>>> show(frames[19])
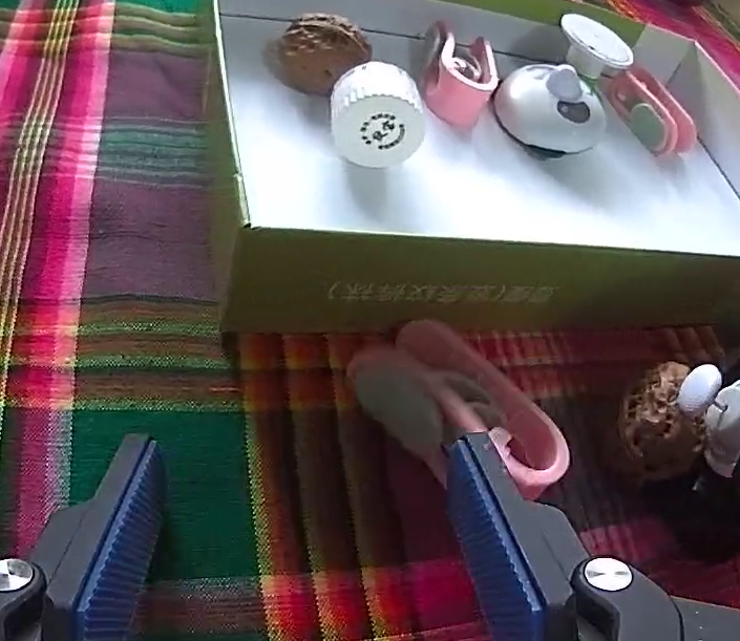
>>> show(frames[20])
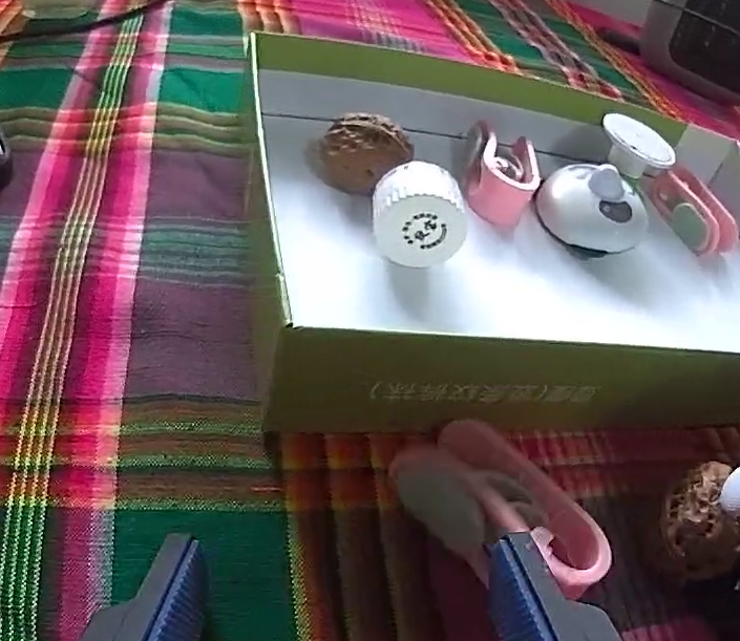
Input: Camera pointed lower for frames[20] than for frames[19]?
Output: no
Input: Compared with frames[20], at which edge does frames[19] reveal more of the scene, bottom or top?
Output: bottom
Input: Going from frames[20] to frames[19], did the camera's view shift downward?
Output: yes
